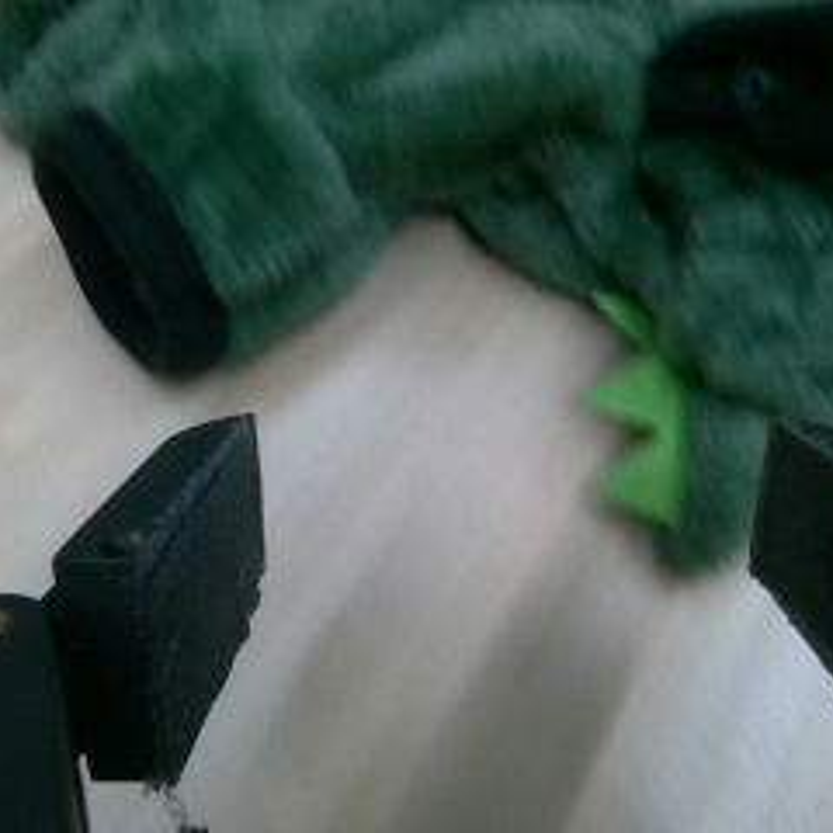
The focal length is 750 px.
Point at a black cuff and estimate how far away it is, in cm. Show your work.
Position in the image: (130, 251)
Edges: (60, 119), (191, 372)
Span in pixels = √((191 - 60)² + (372 - 119)²) = 285 px
Physical span ≈ 4.8 cm
Depth = focal length · physical span / span in pixels = 750 · 4.8 / 285 = 12.6 cm
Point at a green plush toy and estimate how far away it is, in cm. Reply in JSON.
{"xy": [765, 171], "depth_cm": 13.5}
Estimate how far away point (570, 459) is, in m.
0.144
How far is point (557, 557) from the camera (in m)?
0.134
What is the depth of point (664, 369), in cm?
14.3
